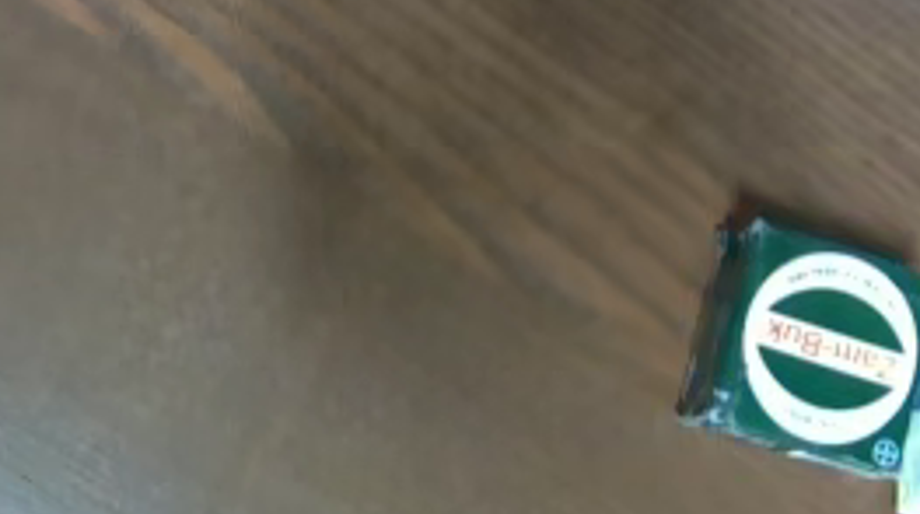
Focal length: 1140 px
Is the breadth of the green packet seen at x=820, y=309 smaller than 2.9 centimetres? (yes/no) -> no
